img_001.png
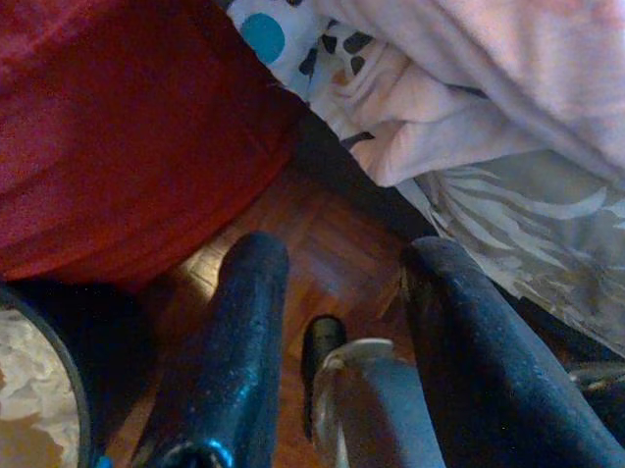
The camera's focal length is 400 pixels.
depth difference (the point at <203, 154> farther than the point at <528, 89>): 0.269 meters.
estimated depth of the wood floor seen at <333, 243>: 0.634 meters.
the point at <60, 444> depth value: 0.454 meters.
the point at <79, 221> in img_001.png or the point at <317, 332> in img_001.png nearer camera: The point at <79, 221> in img_001.png.
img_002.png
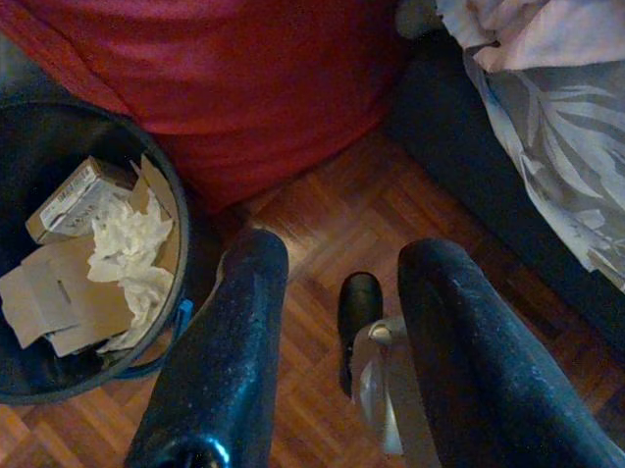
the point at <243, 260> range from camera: 0.081 meters.
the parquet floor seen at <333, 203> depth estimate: 0.660 meters.
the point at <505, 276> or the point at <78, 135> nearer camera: The point at <78, 135>.
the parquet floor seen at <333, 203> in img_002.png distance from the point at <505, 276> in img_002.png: 0.307 meters.
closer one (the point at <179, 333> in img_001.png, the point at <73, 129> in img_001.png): The point at <73, 129> in img_001.png.
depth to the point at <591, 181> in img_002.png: 0.376 meters.
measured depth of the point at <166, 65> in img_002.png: 0.325 meters.
